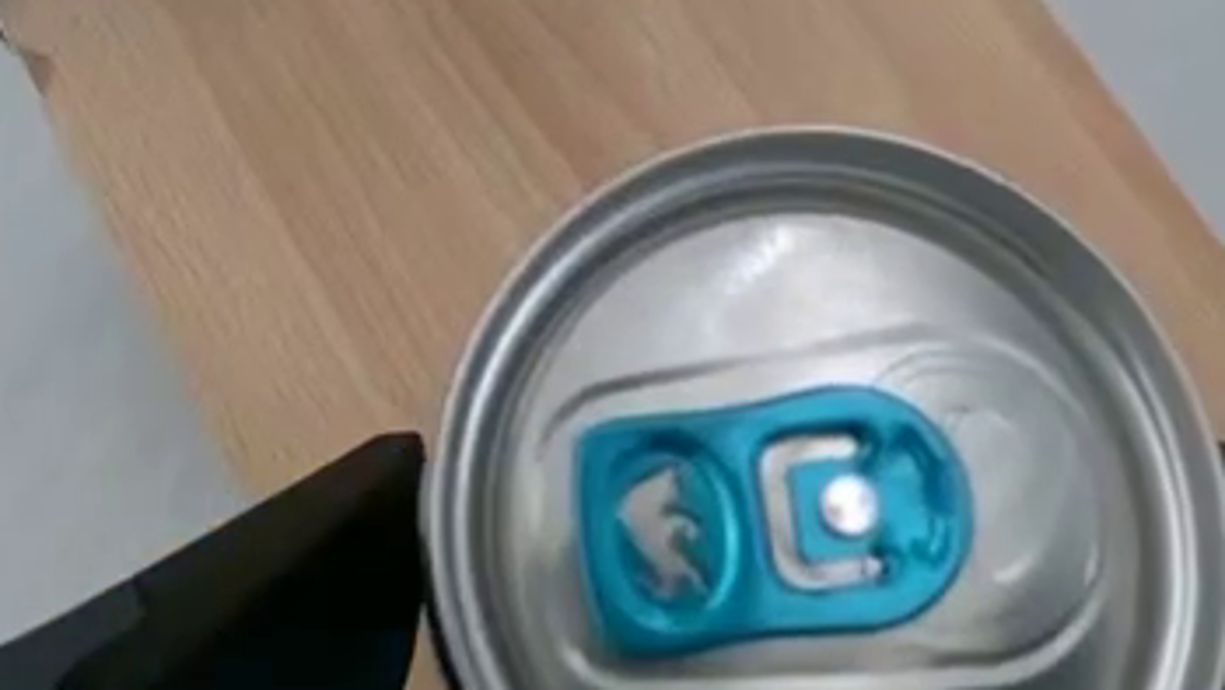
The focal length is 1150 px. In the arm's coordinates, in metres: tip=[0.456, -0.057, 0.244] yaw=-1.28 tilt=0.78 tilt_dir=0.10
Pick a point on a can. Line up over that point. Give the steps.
Can: pixel (831, 502)
Spot straight below the gripper: (777, 498)
Error right in the image ≈ -0.003 m
Error up in the image ≈ -0.005 m
Image right, in the arm's axes = (cos(yaw), sin(yaw)) = (cos(-1.28), sin(-1.28)) = (0.287, -0.958)
Image up, in the arm's axes = (-sin(yaw), cos(yaw)) = (0.958, 0.287)
Move = error right × image right + error up × image up = -0.003 × (0.287, -0.958) + (-0.005) × (0.958, 0.287) = (-0.006, 0.001) m
New position = tip + move = (0.456, -0.057) + (-0.006, 0.001) = (0.450, -0.056) m
Length of the move = √((-0.006)² + 0.001²) = 0.006 m
Lined up before moving (within 0.02 m)? 0.006 < 0.02, so yes
